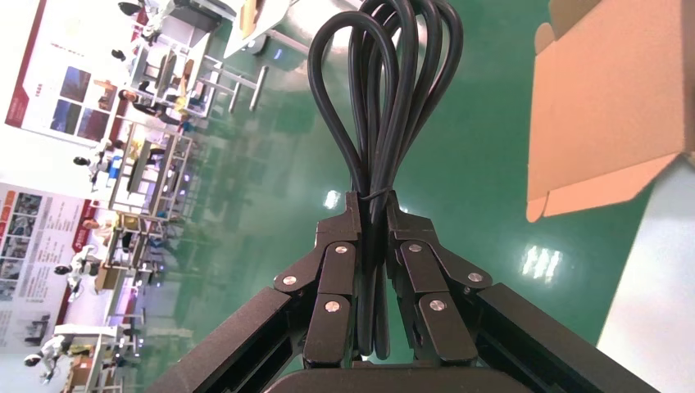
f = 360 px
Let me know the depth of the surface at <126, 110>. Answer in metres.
Approx. 4.680 metres
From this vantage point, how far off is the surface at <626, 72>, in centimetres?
Approx. 39.4 centimetres
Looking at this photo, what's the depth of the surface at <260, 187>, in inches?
Approx. 118.4 inches
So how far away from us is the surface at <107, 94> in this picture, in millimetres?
Approx. 4862 millimetres
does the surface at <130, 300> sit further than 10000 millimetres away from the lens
Nope
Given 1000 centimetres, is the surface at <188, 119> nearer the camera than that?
Yep
